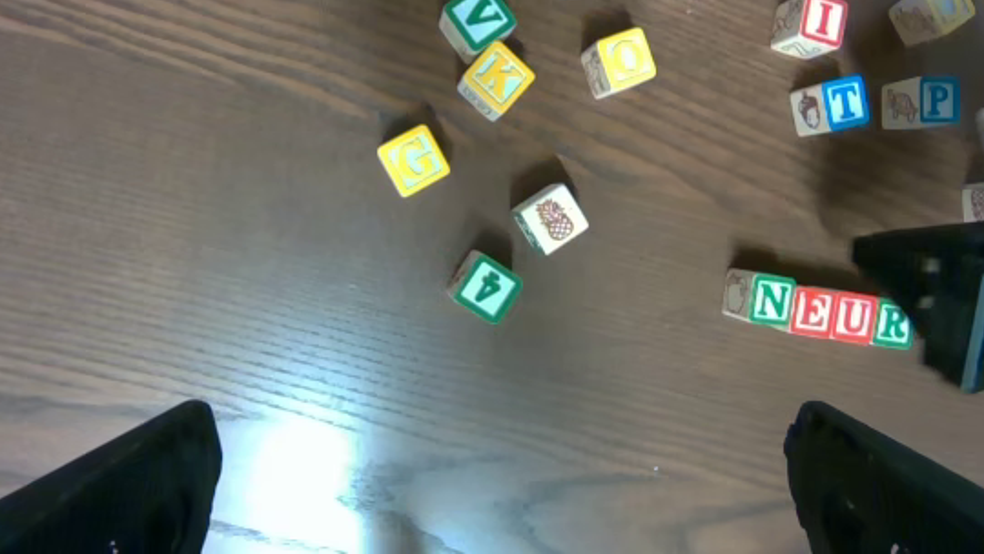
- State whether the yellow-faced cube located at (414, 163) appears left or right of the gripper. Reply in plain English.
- Confirmed: left.
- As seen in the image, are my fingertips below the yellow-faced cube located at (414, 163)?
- Yes.
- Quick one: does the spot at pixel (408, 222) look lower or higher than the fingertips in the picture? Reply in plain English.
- In the picture, the spot at pixel (408, 222) appears higher than the fingertips.
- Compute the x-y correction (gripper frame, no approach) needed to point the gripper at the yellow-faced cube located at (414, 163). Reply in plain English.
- Go 1.7 inches to the left and 1.4 inches down.
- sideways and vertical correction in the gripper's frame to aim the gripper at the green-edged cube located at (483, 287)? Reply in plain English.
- To line the gripper up with the green-edged cube located at (483, 287) in its own frame, it should move 0.3 inches to the left and 4.0 inches down.
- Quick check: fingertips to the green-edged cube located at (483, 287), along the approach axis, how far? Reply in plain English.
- Approx. 8.2 inches.
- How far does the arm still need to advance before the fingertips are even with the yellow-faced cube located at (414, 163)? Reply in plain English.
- 9.0 inches or so.
